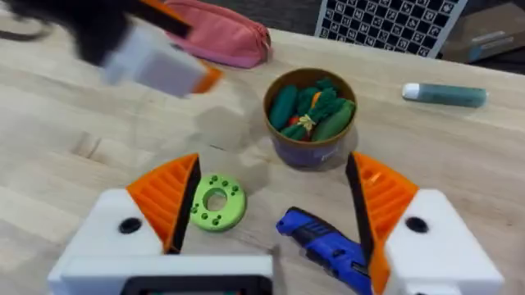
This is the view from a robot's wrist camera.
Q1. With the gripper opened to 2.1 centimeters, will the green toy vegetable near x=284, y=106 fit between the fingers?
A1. No

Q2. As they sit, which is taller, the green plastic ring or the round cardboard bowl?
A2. The round cardboard bowl

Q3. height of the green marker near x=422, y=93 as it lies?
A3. 2.8 centimeters

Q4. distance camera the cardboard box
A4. 164.7 centimeters

